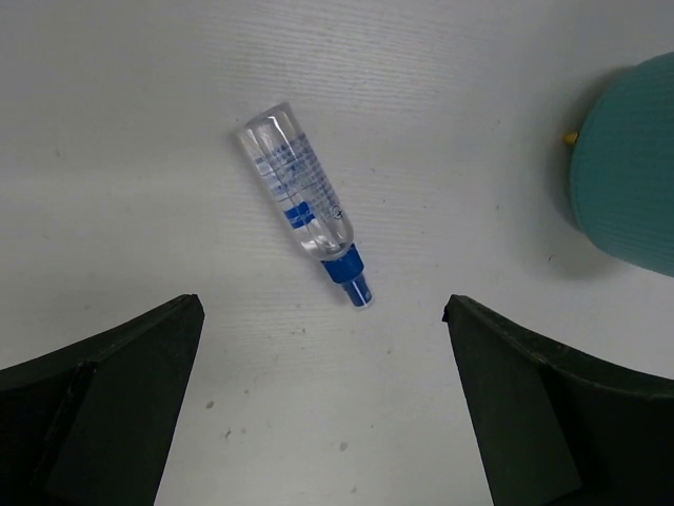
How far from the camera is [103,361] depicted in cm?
8.8

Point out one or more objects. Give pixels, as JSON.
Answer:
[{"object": "clear blue-capped tube", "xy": [303, 195]}]

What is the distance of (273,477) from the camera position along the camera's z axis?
0.303m

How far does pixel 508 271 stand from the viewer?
313 millimetres

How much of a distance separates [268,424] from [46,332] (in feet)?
0.490

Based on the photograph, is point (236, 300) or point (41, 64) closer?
point (41, 64)

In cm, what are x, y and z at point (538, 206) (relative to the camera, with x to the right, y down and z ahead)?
(14.8, -3.9, 30.4)

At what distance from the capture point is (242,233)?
0.814 ft

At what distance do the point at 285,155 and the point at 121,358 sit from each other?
14.8 centimetres

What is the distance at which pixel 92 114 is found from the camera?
210 millimetres

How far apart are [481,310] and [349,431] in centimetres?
22.4

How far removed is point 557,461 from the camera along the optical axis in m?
0.077

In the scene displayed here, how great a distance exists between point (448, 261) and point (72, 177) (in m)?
0.237

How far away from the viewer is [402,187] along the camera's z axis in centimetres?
27.0

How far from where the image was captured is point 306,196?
229mm

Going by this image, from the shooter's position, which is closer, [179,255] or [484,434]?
[484,434]

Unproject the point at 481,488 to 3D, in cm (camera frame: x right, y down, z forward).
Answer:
(12.9, 20.9, 37.1)

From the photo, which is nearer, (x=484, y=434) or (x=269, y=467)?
(x=484, y=434)
